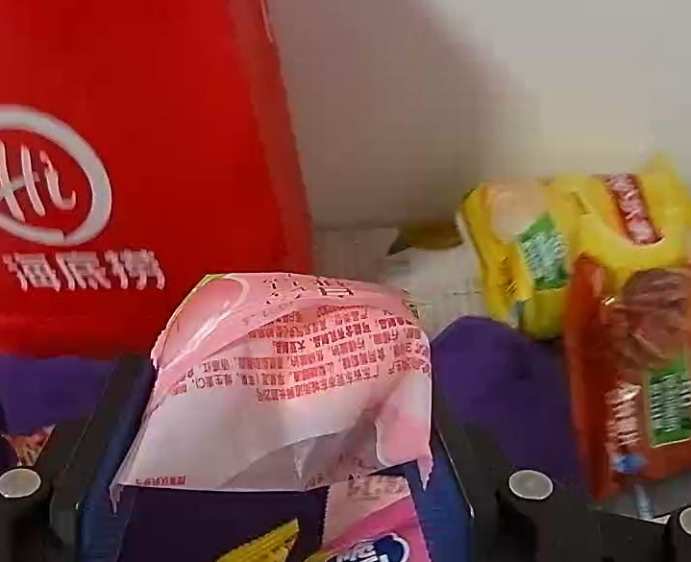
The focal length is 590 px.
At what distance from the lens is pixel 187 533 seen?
0.28 meters

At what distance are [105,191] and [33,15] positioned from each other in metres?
0.09

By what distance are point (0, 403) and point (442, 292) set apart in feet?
0.94

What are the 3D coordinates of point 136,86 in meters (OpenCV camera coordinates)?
(-0.080, -0.074, 0.208)

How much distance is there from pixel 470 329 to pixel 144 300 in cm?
17.6

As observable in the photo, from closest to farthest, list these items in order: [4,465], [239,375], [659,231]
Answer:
1. [239,375]
2. [4,465]
3. [659,231]

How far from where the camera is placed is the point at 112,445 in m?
0.09

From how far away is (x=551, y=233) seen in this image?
1.061ft

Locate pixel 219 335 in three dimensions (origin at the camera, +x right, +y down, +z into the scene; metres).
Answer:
(-0.022, 0.010, 0.101)

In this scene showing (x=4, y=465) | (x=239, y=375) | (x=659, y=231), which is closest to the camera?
(x=239, y=375)

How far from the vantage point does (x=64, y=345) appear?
1.111 feet

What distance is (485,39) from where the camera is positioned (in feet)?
1.10

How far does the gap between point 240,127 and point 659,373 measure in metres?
0.23

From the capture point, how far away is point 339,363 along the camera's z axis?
0.10 metres

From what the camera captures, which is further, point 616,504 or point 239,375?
point 616,504

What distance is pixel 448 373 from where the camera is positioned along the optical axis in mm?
300

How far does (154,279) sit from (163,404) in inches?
8.33

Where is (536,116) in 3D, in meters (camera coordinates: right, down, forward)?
(0.132, -0.108, 0.378)

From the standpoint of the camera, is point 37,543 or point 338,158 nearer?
point 37,543

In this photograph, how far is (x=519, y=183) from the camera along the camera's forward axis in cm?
35.7

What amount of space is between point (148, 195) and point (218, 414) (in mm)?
179

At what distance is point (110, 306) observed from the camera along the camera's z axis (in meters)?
0.31

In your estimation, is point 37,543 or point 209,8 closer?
point 37,543
